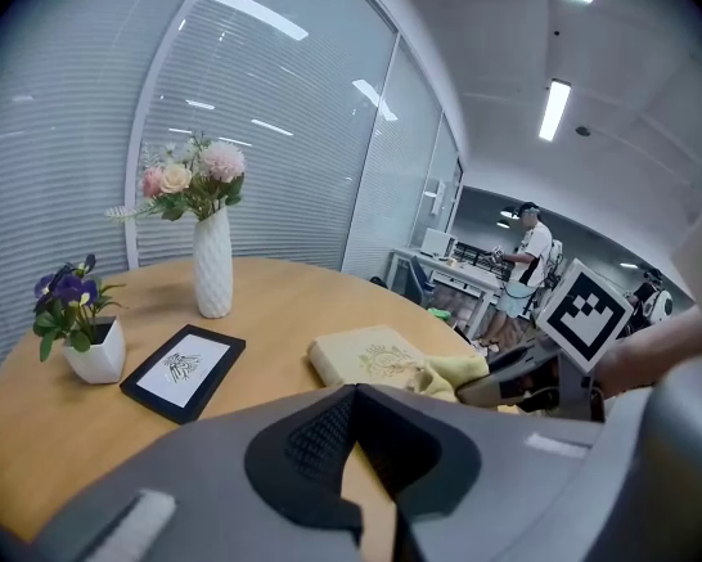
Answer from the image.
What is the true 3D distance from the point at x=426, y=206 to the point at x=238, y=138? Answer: 214.2 cm.
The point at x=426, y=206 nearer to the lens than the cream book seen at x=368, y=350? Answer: No.
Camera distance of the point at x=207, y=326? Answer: 30.1 cm.
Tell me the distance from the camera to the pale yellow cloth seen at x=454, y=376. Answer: 19.0 cm.
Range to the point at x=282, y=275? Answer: 60.5 cm.
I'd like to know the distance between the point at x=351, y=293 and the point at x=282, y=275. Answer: 22.9 cm.
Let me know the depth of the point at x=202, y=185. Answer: 22.9 cm.
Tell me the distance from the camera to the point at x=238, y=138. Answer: 56.5 cm.
